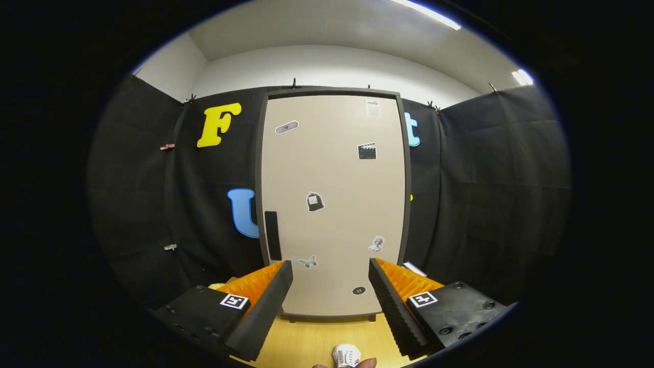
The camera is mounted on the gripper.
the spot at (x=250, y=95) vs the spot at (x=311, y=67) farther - The spot at (x=311, y=67)
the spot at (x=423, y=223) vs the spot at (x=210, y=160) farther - The spot at (x=423, y=223)
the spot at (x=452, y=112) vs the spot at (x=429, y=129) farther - The spot at (x=429, y=129)
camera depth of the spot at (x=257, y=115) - 33.7 in
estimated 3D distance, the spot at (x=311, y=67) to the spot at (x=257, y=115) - 27.4 in
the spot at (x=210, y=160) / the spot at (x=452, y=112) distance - 65.8 in
